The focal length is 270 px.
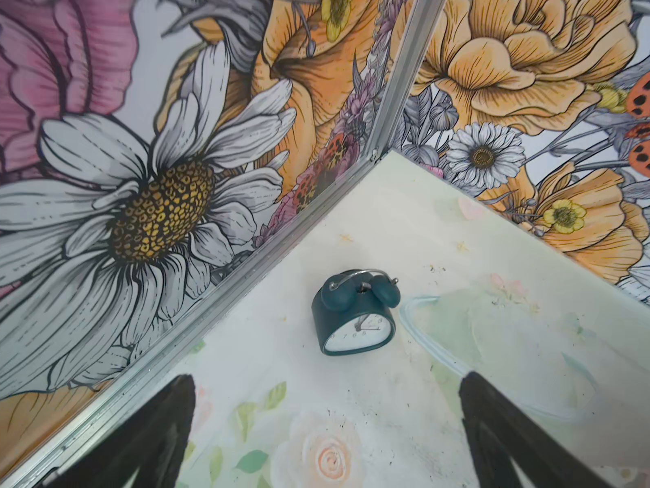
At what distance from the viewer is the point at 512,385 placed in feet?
1.097

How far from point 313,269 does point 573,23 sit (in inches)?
18.08

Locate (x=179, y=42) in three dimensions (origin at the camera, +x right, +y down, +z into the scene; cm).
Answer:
(-8.8, -11.4, 16.5)

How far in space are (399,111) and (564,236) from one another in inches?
14.83

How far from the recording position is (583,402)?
0.336 meters

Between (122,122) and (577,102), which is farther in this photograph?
(577,102)

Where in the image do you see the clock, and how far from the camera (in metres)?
(354, 312), 0.283 metres

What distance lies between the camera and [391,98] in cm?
48.9

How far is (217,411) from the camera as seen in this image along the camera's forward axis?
0.274m

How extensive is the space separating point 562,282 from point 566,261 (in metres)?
0.048

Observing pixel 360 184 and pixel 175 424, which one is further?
pixel 360 184

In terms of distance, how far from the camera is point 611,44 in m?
0.333

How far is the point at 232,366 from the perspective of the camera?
0.296 metres

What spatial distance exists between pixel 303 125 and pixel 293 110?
33 mm

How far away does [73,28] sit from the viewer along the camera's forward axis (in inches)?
4.91

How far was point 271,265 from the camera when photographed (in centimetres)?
37.8

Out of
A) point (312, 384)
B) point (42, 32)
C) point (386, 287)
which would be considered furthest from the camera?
point (312, 384)

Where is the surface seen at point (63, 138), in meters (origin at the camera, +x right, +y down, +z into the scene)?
(-0.138, -0.052, 0.145)
